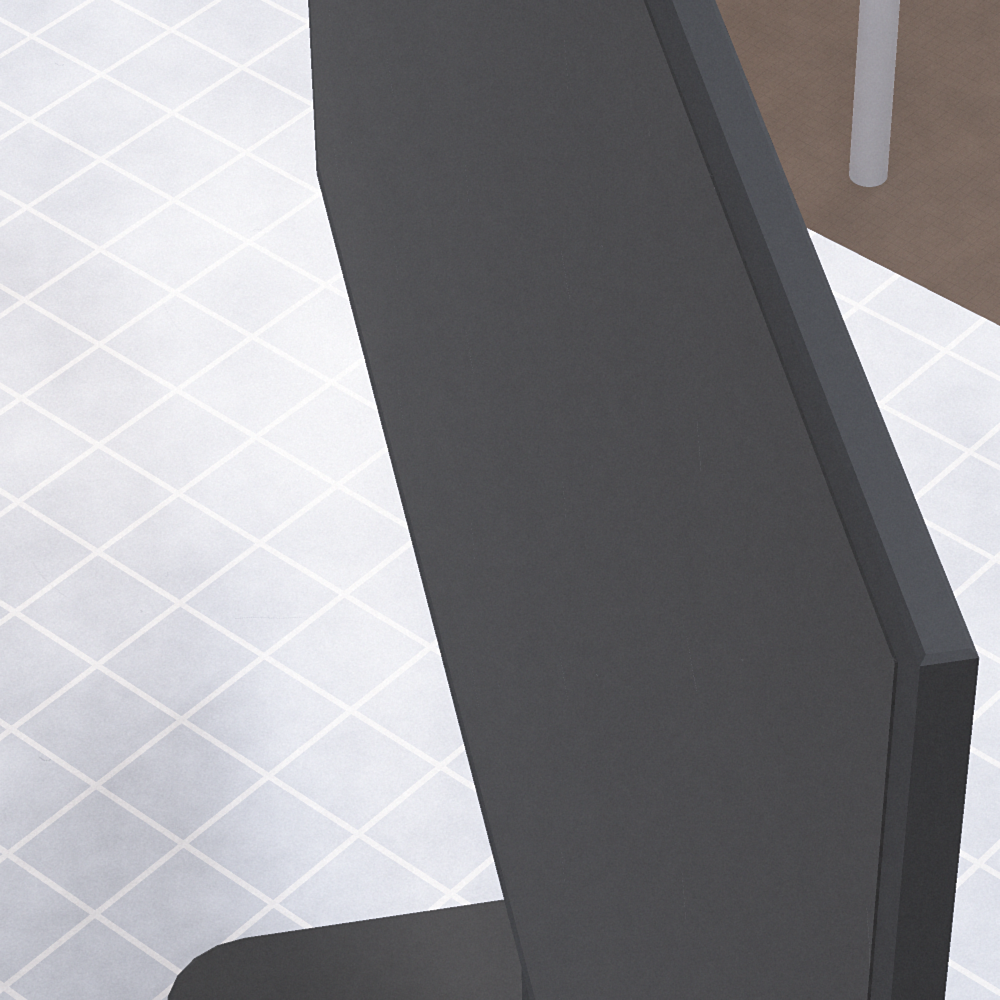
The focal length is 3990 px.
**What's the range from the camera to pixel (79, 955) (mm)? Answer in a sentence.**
Pixel (79, 955) has a depth from the camera of 1146 mm.

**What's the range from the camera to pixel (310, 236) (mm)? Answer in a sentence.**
Pixel (310, 236) has a depth from the camera of 1392 mm.

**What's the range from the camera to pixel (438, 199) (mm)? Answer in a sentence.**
Pixel (438, 199) has a depth from the camera of 928 mm.

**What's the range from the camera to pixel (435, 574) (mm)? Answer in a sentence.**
Pixel (435, 574) has a depth from the camera of 1033 mm.

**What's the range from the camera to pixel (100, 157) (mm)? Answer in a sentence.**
Pixel (100, 157) has a depth from the camera of 1427 mm.

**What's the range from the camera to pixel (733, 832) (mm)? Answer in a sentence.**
Pixel (733, 832) has a depth from the camera of 662 mm.

